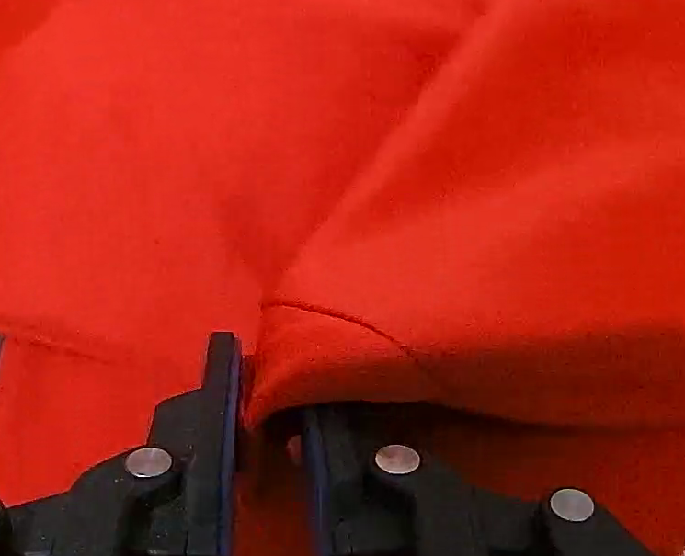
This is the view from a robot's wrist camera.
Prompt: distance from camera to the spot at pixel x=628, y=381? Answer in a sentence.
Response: I'd estimate 107mm.

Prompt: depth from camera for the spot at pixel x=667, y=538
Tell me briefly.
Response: Roughly 108mm.

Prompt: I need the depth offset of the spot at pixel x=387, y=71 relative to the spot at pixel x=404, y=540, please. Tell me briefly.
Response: Something like 87mm.

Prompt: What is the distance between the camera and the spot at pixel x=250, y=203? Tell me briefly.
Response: Roughly 148mm.

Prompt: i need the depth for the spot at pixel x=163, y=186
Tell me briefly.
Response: About 151mm.

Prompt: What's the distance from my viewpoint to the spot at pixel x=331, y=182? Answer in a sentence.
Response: The spot at pixel x=331, y=182 sits about 150mm away.

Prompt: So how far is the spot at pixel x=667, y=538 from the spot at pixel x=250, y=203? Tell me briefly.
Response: Roughly 137mm.

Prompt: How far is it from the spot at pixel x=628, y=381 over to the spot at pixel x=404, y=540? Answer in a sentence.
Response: It's about 63mm.

